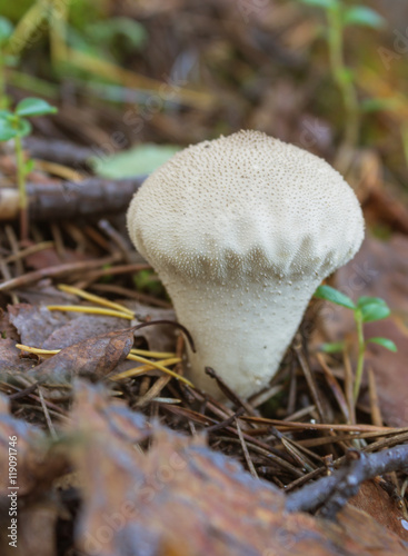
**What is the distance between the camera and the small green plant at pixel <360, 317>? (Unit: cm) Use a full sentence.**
The small green plant at pixel <360, 317> appears at a camera distance of 16.2 cm.

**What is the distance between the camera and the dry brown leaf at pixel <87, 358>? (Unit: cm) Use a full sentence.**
The dry brown leaf at pixel <87, 358> appears at a camera distance of 13.9 cm.

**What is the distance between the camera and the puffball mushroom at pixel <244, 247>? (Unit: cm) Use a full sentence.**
The puffball mushroom at pixel <244, 247> appears at a camera distance of 13.5 cm.

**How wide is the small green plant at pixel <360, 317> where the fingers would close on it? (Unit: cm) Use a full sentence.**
The true width of the small green plant at pixel <360, 317> is 1.5 cm.

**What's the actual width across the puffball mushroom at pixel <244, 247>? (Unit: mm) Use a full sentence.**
The physical width of the puffball mushroom at pixel <244, 247> comes out to 50 mm.

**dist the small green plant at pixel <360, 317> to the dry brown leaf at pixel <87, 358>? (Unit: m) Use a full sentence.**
The distance of the small green plant at pixel <360, 317> from the dry brown leaf at pixel <87, 358> is about 0.060 m.

